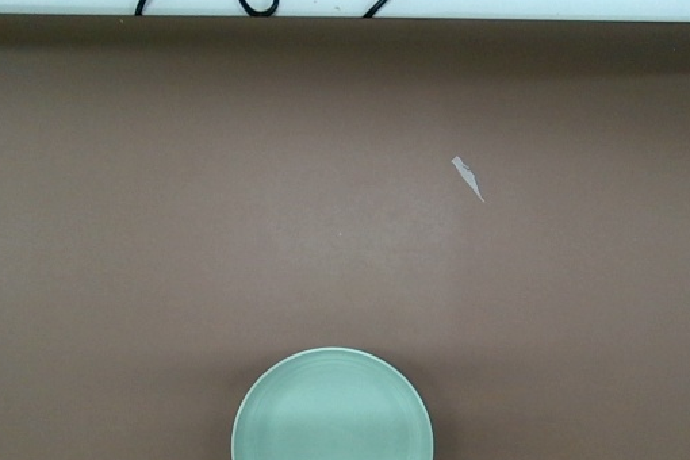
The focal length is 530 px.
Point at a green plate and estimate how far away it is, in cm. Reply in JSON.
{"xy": [333, 441], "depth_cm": 53.8}
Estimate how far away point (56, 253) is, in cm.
54.4
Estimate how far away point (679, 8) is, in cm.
54.8
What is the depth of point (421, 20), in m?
0.547
